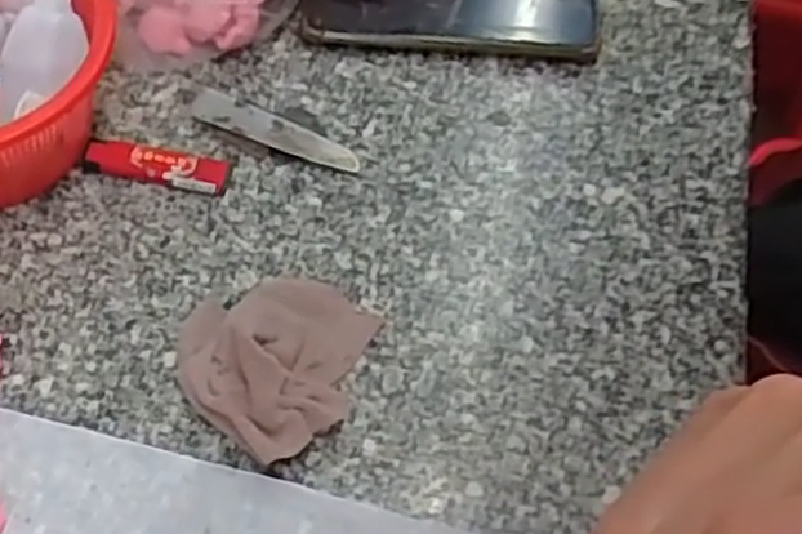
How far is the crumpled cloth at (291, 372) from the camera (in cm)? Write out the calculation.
Endpoints: (180, 329), (379, 329)
Physical size ≈ 8.8 cm
Size in the image = 379 − 180 = 199 px
Focal length ≈ 970 px
Distance from the camera = focal length × physical size / size in the image = 970 × 8.8 / 199 = 42.9 cm
